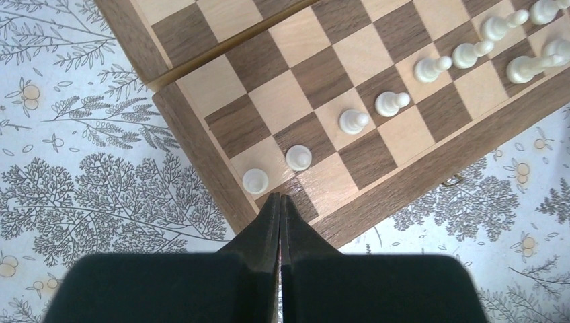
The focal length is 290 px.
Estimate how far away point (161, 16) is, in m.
0.171
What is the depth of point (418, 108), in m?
0.190
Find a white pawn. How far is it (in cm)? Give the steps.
Location: (390, 101)
Endpoints: (392, 92), (392, 116)
Size in the image = 116 − 92 = 24 px
True size ≈ 1.4 cm
Distance = focal length × true size ÷ size in the image = 290 × 1.4 ÷ 24 = 16.9 cm
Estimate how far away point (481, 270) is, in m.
0.227
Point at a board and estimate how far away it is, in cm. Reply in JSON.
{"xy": [262, 101], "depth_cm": 17.9}
